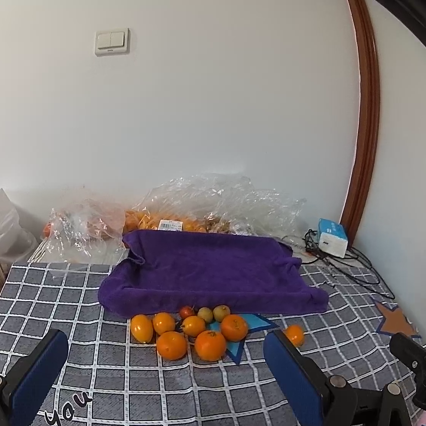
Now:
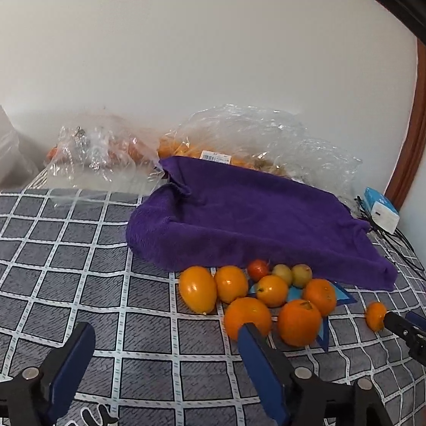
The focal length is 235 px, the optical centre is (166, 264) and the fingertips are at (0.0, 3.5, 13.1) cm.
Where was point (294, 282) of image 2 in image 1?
[215, 318]
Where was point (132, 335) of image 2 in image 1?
[102, 356]
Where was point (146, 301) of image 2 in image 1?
[111, 337]
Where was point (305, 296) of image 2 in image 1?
[221, 327]
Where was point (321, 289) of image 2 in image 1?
[231, 322]
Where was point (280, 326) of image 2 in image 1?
[195, 348]
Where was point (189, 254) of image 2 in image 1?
[137, 307]
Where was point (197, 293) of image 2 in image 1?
[140, 331]
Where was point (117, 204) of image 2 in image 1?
[95, 273]
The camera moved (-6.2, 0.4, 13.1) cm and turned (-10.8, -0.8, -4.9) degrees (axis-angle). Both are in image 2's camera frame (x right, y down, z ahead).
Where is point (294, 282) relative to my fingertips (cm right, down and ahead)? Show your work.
Same point in image 1: (215, 318)
Lens distortion: too large to triangulate
Estimated depth ≈ 22.4 cm
Right of the camera ≈ 13.6 cm
Down from the camera ≈ 2.0 cm
Offset = (right, down, depth) − fingertips = (13.6, 2.0, 22.4) − (0.0, 3.5, 13.1) = (13.6, -1.5, 9.3) cm
Between the fingers? no
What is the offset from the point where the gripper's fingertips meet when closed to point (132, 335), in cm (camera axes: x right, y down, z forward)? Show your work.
Same point in image 1: (102, 356)
Lens distortion: too large to triangulate
Estimated depth ≈ 17.4 cm
Right of the camera ≈ -2.7 cm
Down from the camera ≈ 5.5 cm
Offset = (right, down, depth) − fingertips = (-2.7, 5.5, 17.4) − (0.0, 3.5, 13.1) = (-2.7, 2.0, 4.3) cm
Between the fingers? no
